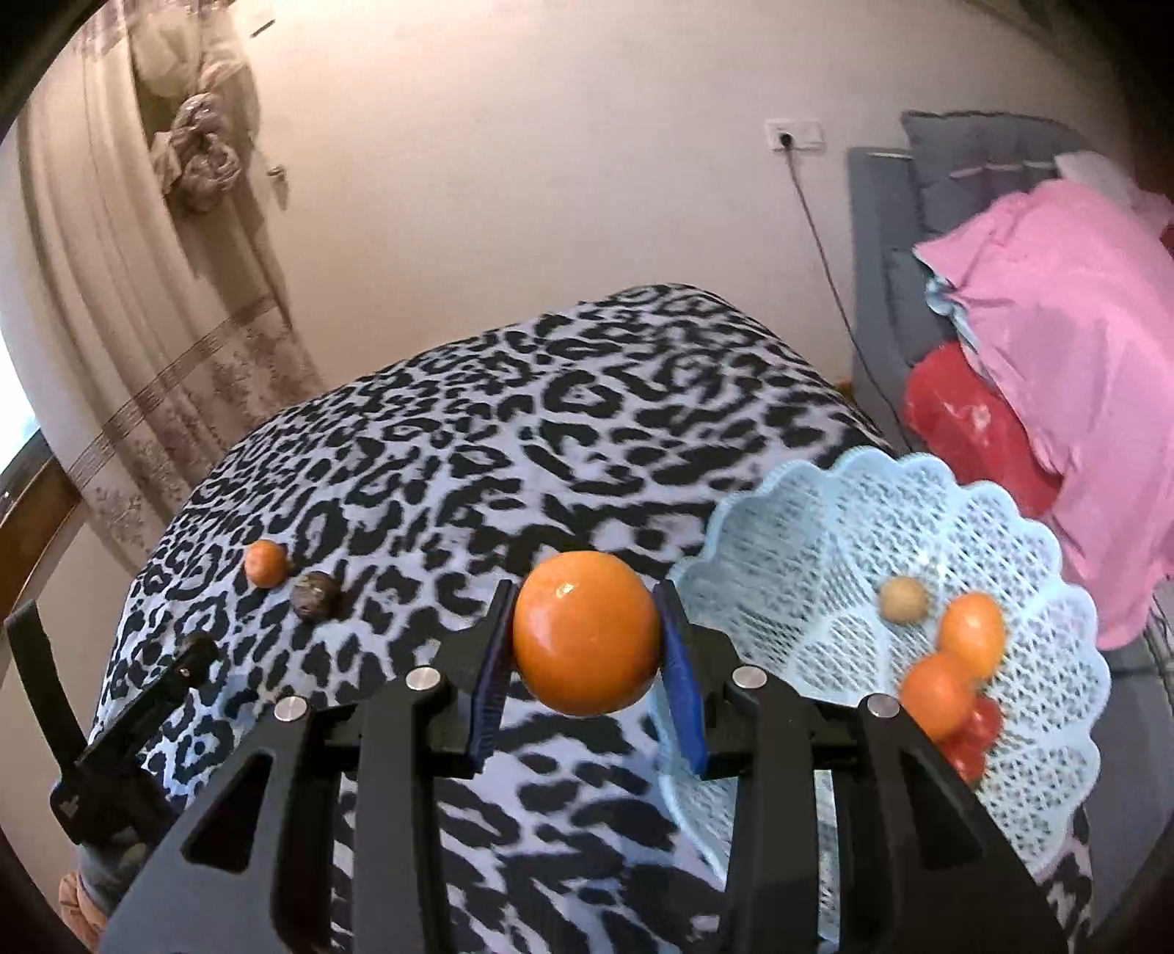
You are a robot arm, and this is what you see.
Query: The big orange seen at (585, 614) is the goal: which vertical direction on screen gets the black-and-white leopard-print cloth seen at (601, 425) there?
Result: Down
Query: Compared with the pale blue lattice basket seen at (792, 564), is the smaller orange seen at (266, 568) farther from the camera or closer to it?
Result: Farther
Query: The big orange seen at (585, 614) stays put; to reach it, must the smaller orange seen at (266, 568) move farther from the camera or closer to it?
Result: Closer
